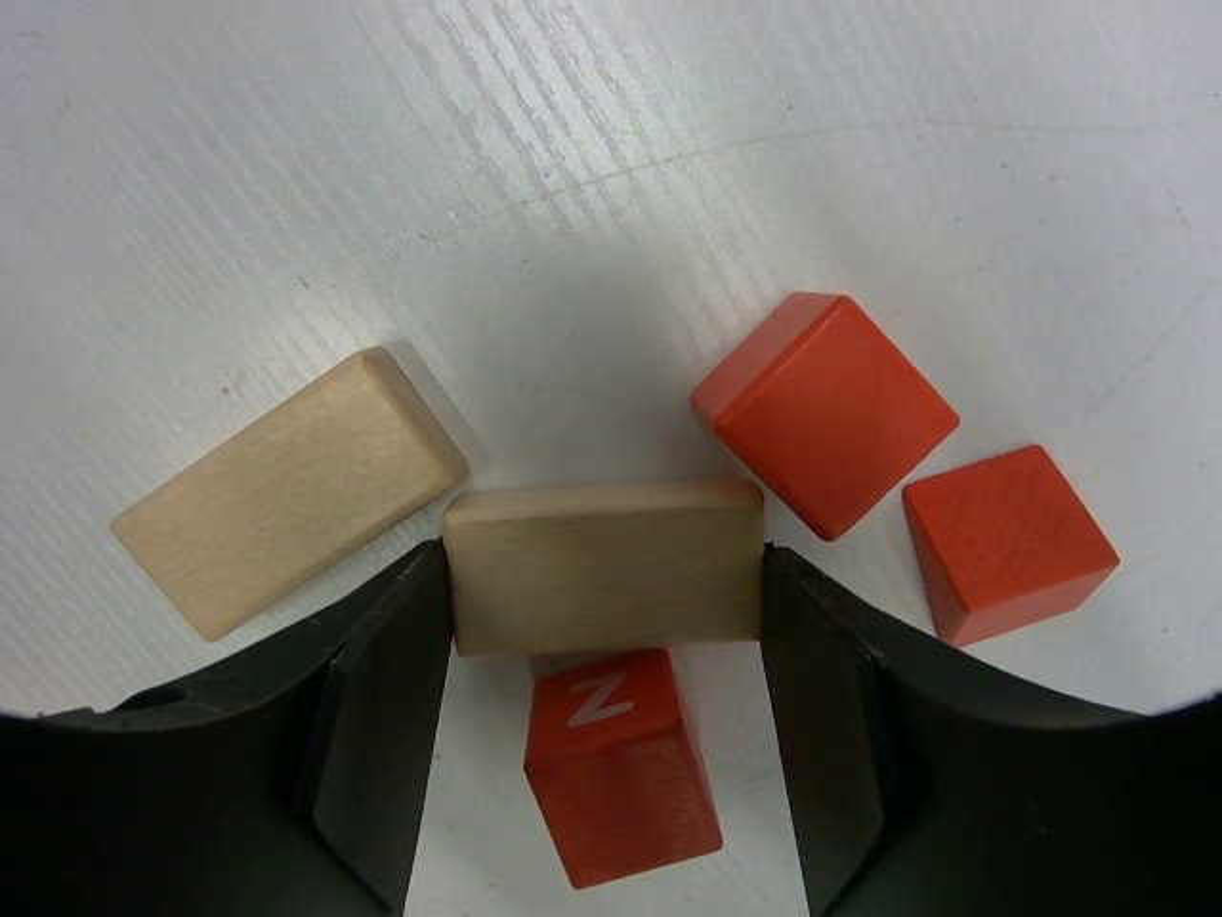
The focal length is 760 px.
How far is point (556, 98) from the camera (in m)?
0.134
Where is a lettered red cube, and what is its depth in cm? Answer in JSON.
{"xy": [621, 765], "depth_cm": 13.3}
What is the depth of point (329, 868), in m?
0.083
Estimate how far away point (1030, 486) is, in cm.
14.6
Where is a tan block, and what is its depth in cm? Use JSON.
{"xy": [602, 564], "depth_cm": 13.7}
